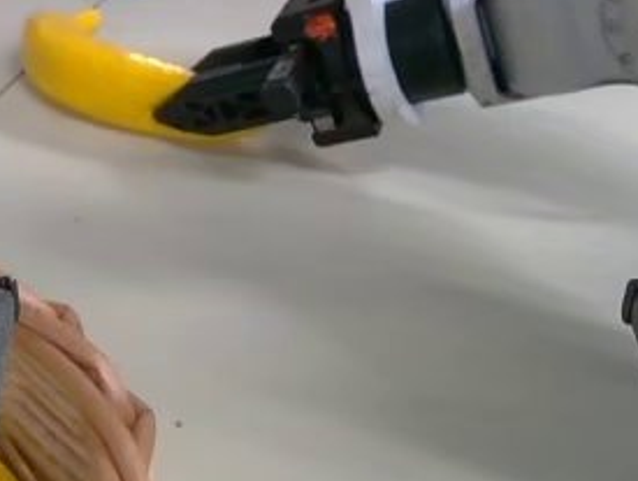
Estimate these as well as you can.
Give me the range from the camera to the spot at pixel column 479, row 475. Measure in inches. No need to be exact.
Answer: Around 11in.
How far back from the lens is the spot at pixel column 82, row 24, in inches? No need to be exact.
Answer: Around 18in.
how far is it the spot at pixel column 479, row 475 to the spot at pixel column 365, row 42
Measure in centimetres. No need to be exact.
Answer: Around 16cm.
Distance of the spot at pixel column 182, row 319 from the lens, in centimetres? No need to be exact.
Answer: Around 33cm.
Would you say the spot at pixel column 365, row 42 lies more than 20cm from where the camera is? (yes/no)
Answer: Yes.
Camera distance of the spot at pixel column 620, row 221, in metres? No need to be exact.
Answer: Around 0.39m.
